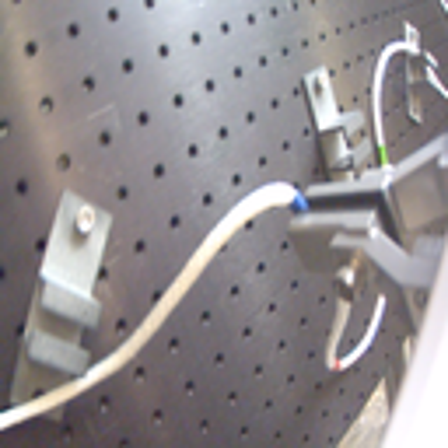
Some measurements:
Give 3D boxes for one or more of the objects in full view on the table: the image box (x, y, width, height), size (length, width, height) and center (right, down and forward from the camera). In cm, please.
silver metal bracket: [10, 192, 102, 210], [8.5, 2.9, 2.8], [-7.8, 3.1, 16.2] cm

